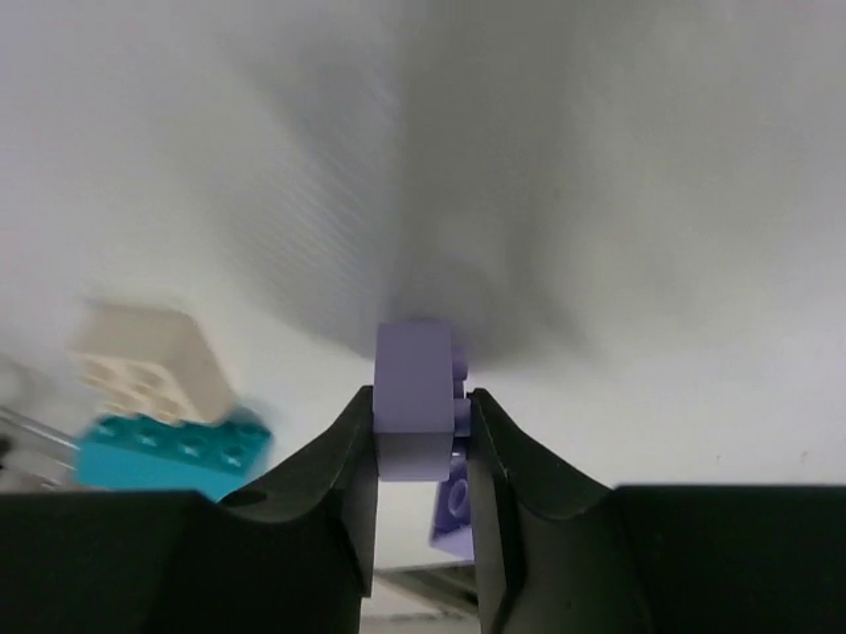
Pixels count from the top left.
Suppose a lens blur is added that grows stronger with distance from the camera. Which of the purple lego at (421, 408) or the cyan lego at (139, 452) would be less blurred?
the purple lego
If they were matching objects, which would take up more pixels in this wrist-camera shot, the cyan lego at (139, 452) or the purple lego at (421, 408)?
the purple lego
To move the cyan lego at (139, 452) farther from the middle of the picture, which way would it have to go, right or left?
left
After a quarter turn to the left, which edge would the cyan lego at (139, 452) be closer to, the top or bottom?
bottom
